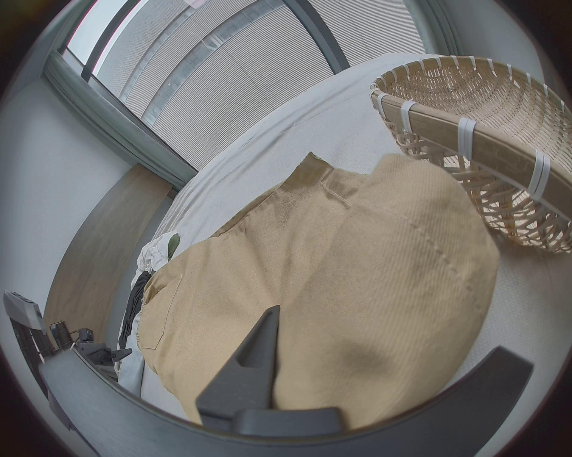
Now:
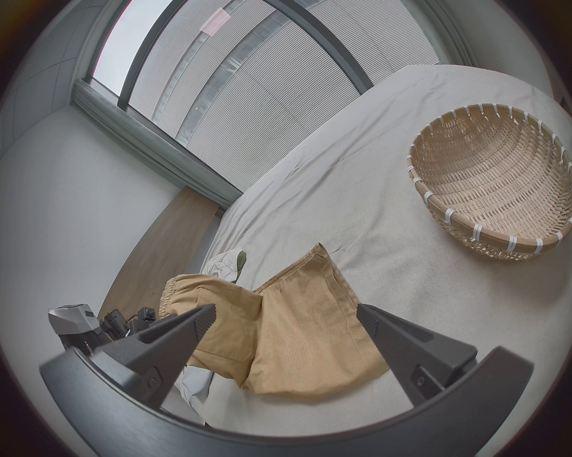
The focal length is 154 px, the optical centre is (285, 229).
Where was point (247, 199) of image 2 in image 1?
[199, 177]
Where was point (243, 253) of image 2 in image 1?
[177, 237]
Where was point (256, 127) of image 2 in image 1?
[218, 100]
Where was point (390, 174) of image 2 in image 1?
[350, 131]
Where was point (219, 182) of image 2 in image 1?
[173, 159]
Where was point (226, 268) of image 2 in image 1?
[158, 254]
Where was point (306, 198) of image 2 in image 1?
[247, 168]
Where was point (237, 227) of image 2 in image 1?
[182, 207]
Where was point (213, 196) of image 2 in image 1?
[166, 175]
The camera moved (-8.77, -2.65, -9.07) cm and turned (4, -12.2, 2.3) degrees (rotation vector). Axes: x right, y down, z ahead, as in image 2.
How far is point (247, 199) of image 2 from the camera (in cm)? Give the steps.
In image 1: (199, 177)
Lens distortion: too large to triangulate
Estimated depth ≈ 107.3 cm
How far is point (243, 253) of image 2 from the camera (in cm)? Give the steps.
In image 1: (177, 237)
Lens distortion: too large to triangulate
Estimated depth ≈ 60.3 cm
